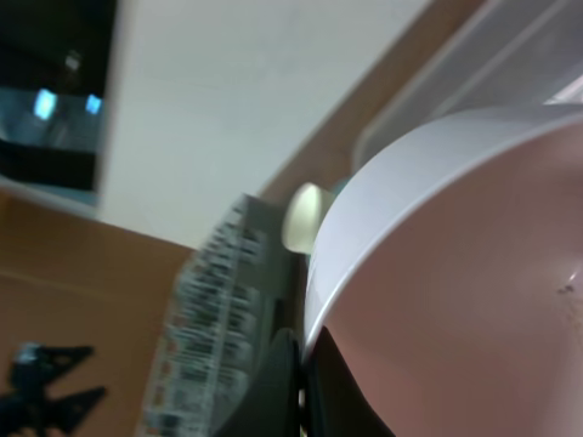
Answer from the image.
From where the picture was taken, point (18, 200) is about one hundred fifteen centimetres away.
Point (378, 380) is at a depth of fourteen centimetres.
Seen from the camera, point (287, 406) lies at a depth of six centimetres.
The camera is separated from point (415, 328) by fourteen centimetres.
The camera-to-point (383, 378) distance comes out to fourteen centimetres.
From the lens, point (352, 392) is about six centimetres away.
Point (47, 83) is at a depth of eighty centimetres.
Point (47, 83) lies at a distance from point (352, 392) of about ninety-four centimetres.
